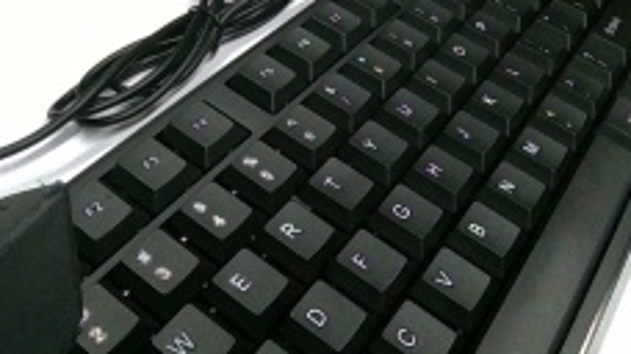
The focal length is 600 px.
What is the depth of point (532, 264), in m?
0.156
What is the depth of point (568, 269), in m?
0.157
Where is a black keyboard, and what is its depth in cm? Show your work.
Location: (358, 225)
Edges: (163, 114), (604, 300)
Apparent span = √((604 - 163)² + (300 - 114)²) = 479 px
Physical span ≈ 13.0 cm
Depth = focal length · physical span / apparent span = 600 · 13.0 / 479 = 16.3 cm
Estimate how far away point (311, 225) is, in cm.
15.2
